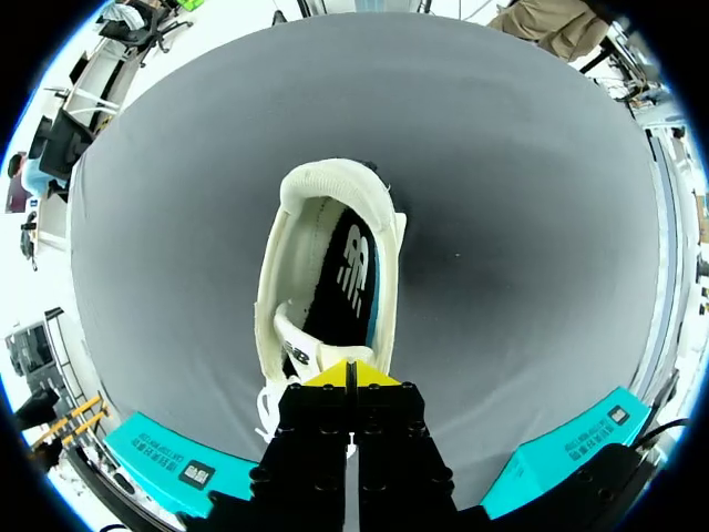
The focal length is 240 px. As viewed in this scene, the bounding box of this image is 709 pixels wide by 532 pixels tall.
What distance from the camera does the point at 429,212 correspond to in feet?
0.642

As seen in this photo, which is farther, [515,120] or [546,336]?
[546,336]

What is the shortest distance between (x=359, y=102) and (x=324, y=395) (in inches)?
9.39

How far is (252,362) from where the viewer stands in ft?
0.747

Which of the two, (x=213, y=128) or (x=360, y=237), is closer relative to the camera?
(x=360, y=237)

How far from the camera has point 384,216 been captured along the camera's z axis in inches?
4.02

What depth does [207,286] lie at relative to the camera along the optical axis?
0.724 feet

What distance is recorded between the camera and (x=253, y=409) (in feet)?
0.780

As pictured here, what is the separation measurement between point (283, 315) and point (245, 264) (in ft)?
0.368

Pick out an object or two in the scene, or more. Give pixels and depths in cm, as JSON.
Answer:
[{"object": "tongue", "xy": [296, 345], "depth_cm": 11.7}]

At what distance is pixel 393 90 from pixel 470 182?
12.1 centimetres

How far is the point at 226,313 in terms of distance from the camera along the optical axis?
0.222m

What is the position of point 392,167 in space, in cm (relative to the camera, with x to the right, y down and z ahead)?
(3.6, -9.3, 19.3)

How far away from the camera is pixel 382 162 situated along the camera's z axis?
0.193m

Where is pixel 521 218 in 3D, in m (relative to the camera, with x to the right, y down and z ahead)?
(0.171, -0.054, 0.188)

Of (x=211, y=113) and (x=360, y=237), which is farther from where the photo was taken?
(x=211, y=113)

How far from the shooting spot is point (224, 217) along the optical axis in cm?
21.0

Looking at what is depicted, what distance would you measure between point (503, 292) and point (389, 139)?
0.185 metres
